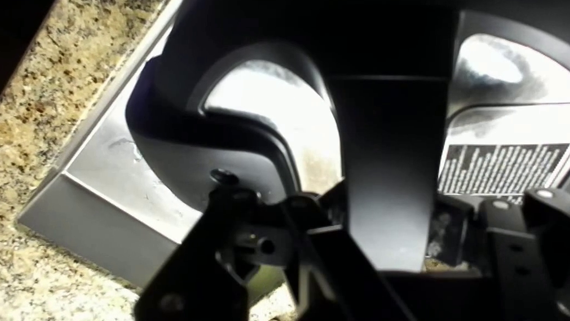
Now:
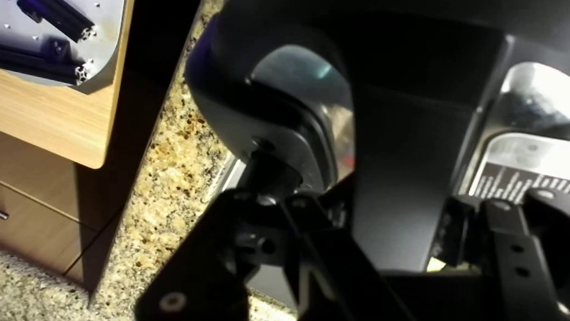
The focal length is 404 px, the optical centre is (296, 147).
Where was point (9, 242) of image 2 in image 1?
out of view
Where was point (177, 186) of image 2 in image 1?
[12, 162]
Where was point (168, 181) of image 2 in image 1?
[3, 157]
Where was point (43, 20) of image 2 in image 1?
out of view
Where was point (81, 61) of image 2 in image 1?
out of view
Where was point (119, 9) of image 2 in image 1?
out of view
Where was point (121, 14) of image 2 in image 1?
out of view
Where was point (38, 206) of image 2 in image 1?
out of view
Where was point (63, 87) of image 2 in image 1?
out of view
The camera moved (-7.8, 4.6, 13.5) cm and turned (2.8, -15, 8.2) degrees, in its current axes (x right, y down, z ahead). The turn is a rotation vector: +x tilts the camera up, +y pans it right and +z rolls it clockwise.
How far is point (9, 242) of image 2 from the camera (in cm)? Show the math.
Match in image 1: out of view, so can't triangulate
Estimated depth ≈ 69.3 cm
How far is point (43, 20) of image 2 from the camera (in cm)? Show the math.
Match in image 1: out of view, so can't triangulate
Estimated depth ≈ 53.5 cm
